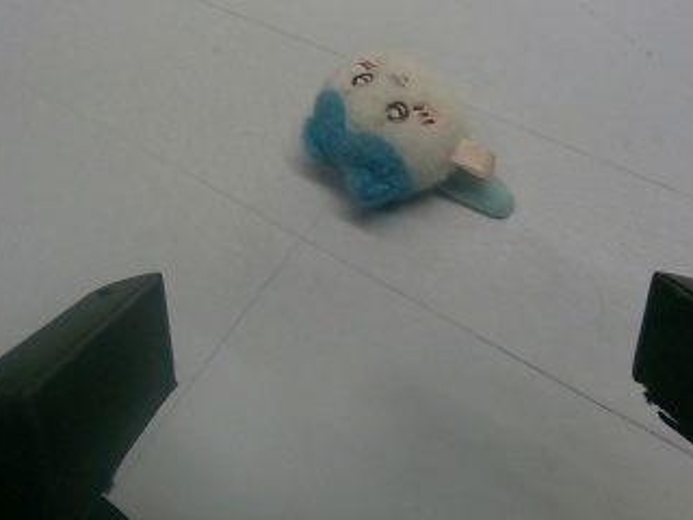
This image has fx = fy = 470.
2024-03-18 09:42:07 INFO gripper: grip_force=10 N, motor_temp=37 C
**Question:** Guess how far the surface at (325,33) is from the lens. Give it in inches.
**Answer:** 9.3 inches

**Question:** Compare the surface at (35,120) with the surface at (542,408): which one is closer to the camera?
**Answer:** The surface at (542,408)

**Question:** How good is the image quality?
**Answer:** Somewhat dim, soft and grainy

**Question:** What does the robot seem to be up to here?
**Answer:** Probably reaching to pick something up

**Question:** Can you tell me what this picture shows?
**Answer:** A small white and blue plush toy with a stitched face lies on a pale, creased surface, with two dark gripper fingers at the edges of the view.

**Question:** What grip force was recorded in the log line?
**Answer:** 10 N

